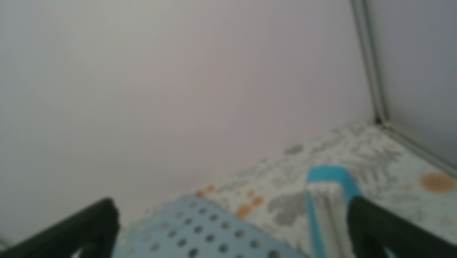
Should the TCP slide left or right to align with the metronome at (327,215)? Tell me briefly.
Looks like right.
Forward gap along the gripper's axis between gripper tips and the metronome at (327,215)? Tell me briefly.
Roughly 11.5 cm ahead of the tips.
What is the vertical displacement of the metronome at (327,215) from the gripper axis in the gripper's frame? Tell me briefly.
Nudge it 11.5 cm down.
